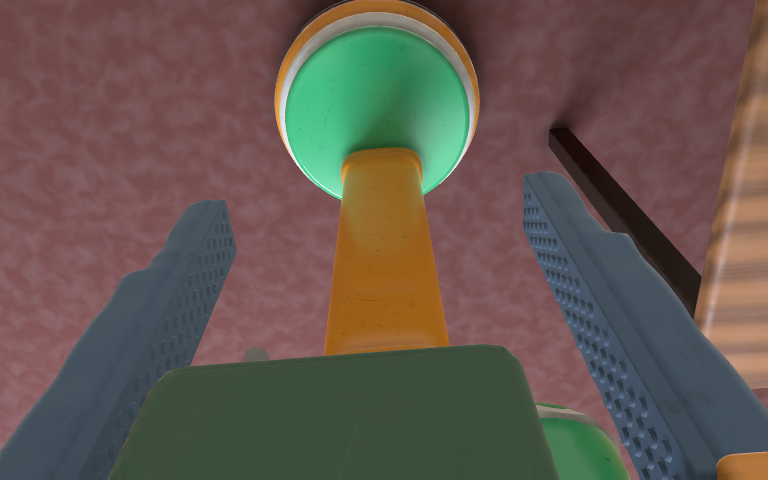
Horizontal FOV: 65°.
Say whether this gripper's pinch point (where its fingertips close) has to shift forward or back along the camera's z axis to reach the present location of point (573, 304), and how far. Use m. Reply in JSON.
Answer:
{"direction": "back", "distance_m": 0.047}

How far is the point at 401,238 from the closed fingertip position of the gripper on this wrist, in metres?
0.68

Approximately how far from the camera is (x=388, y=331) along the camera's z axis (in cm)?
66.3

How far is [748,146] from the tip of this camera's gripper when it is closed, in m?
0.53

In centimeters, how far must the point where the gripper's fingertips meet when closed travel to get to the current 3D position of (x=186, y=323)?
6.2

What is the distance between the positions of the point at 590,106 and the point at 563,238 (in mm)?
1311

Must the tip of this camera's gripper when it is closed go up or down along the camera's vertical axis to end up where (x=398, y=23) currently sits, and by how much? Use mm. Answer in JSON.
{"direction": "up", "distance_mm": 386}

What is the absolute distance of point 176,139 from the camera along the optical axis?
136.1 cm

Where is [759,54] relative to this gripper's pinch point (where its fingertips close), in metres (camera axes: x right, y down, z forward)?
(0.329, -0.154, 0.357)

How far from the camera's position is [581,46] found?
4.183ft

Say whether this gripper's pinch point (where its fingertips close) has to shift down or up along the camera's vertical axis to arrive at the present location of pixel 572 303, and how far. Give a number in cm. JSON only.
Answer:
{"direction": "down", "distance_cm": 2.0}

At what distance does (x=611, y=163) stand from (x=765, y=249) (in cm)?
82.1

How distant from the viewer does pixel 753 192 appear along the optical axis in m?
0.58

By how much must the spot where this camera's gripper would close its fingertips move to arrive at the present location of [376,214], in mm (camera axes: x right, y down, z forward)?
(-9, -32, 756)

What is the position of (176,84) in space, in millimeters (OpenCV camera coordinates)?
(-447, -335, 1303)

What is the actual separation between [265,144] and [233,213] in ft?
0.64

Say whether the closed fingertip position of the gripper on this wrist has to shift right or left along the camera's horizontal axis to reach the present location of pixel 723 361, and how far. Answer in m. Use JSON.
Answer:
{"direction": "right", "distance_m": 0.054}

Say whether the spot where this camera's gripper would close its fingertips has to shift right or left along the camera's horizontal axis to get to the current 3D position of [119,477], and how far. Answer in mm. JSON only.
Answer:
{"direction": "left", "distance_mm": 16}

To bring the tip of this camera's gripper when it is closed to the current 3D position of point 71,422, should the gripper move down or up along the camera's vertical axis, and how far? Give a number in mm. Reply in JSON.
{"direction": "down", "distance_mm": 35}

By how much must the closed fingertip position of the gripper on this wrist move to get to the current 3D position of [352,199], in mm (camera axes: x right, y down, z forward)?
(-49, -59, 822)
